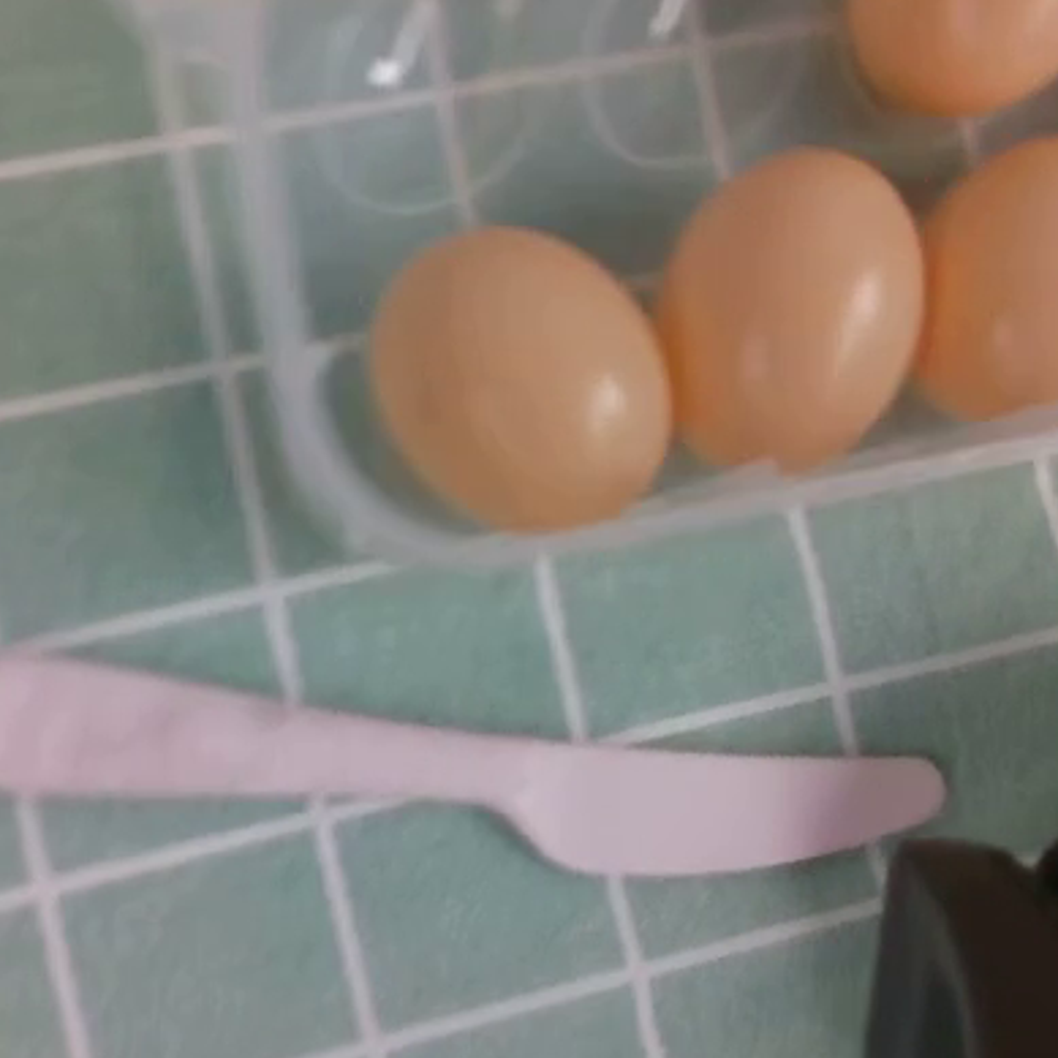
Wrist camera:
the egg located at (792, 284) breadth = 4.1 cm
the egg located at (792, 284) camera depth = 25.8 cm
